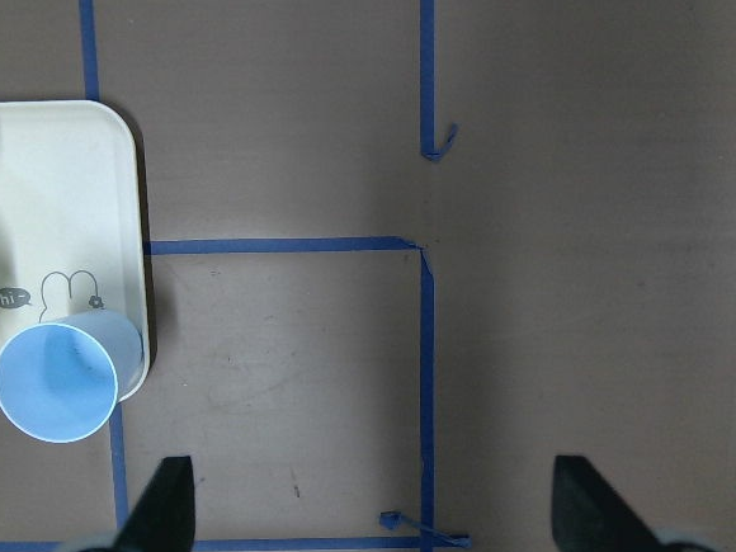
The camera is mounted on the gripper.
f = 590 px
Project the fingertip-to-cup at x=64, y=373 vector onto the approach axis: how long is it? I'd say 25.8 centimeters.
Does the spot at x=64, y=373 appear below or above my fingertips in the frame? In the frame, the spot at x=64, y=373 is above the fingertips.
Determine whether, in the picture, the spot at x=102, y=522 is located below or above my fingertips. The spot at x=102, y=522 appears below the fingertips in the picture.
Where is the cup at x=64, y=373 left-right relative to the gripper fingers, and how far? Looks like 20.9 centimeters to the left.
